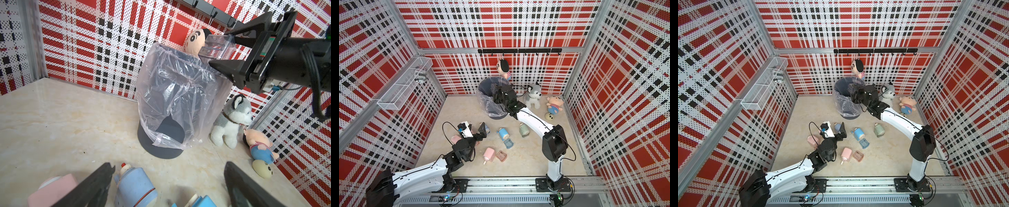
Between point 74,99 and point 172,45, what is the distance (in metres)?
0.46

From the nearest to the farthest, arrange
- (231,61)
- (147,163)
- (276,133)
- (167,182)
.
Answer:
(231,61)
(167,182)
(147,163)
(276,133)

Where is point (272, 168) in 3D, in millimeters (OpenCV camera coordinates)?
(499, 292, 551)

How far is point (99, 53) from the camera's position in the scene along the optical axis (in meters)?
0.52

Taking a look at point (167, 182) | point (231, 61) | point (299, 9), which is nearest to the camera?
point (231, 61)

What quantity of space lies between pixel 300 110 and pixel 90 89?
41.90 inches

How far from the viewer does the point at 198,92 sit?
0.24 m

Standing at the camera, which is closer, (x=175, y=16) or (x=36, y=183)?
(x=36, y=183)

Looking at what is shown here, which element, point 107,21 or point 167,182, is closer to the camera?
point 167,182

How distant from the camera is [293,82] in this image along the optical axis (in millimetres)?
169

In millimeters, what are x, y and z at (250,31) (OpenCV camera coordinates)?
(156, -125, 218)

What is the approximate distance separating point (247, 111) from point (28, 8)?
882 millimetres

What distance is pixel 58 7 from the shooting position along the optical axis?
16.70 inches

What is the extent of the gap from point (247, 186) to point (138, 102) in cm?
26.8

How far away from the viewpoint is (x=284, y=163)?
618 millimetres

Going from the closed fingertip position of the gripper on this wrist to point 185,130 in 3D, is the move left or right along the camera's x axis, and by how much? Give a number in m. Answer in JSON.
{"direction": "right", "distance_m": 0.045}

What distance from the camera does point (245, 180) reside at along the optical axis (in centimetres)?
7.3

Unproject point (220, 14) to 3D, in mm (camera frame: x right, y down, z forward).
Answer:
(204, -318, 449)

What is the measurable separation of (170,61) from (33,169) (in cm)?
36.0

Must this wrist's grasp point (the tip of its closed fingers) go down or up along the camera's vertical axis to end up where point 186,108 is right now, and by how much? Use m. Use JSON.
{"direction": "up", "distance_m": 0.039}

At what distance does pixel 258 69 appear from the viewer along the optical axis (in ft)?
0.56

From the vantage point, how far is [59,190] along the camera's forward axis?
0.18 m

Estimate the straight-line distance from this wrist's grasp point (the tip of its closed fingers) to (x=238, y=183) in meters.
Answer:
0.05

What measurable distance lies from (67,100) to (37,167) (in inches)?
9.77

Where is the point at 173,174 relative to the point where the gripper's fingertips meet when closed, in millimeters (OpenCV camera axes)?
(18, 152, 256)

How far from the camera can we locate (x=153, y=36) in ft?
1.67

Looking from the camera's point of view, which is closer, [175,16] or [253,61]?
[253,61]
